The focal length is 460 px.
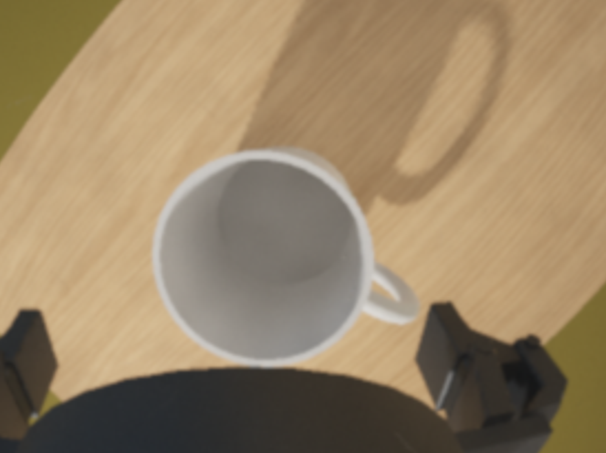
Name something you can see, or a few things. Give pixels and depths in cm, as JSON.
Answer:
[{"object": "mug", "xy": [270, 259], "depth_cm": 28.7}]

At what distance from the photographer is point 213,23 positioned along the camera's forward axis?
0.866ft

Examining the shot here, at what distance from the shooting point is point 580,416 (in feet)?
1.00

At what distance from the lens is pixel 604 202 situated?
0.895 feet

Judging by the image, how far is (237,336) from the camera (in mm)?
203

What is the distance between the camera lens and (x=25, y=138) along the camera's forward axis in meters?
0.28

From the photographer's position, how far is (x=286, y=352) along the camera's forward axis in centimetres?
19.1

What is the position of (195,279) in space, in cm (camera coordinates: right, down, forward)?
(-5.2, 2.6, 21.9)

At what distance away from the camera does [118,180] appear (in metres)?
0.29

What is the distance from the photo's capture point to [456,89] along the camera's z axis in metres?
0.27

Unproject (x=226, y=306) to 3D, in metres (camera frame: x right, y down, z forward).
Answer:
(-0.038, 0.041, 0.228)
